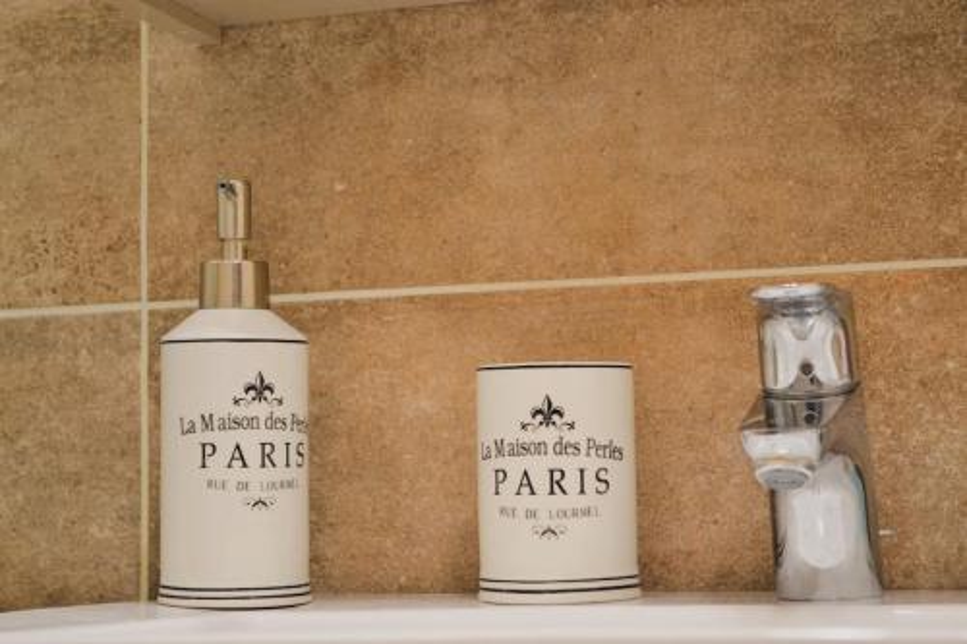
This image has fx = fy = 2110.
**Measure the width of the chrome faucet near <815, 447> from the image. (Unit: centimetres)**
5.3 centimetres

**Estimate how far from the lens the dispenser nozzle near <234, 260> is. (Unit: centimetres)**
100.5 centimetres

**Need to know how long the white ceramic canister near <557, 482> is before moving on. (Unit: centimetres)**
10.8 centimetres

